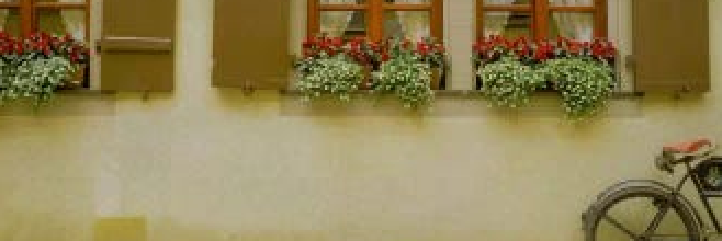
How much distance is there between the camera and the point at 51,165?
550cm

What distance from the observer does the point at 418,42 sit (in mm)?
5585

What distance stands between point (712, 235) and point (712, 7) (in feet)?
4.74

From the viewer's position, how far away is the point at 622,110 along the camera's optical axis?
18.3ft

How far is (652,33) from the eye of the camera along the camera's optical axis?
551 centimetres

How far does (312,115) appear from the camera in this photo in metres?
5.52

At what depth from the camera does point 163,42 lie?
17.9 feet

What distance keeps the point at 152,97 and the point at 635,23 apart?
10.0ft

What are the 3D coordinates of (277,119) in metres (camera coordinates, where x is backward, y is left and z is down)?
(-5.53, 0.52, -0.01)

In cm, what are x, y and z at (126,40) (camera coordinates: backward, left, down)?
(-542, 144, -49)

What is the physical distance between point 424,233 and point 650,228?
1359 mm

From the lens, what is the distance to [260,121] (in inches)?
218

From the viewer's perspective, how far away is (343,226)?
218 inches

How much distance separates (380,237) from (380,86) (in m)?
0.94

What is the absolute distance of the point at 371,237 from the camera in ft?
18.2

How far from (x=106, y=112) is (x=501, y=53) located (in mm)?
2492

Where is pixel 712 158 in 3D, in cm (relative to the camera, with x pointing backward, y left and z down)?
(-524, -207, 22)

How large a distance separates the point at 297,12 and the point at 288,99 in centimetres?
57
